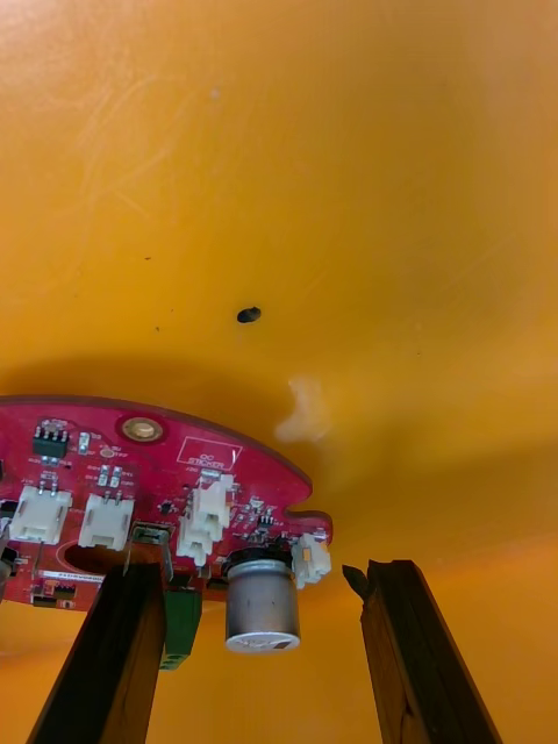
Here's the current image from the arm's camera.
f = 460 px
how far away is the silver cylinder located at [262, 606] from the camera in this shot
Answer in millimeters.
About 93 mm
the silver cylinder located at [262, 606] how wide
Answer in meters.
About 0.015 m
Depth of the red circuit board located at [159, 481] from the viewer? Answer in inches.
About 3.2 in
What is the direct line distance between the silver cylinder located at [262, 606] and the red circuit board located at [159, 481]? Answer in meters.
About 0.036 m
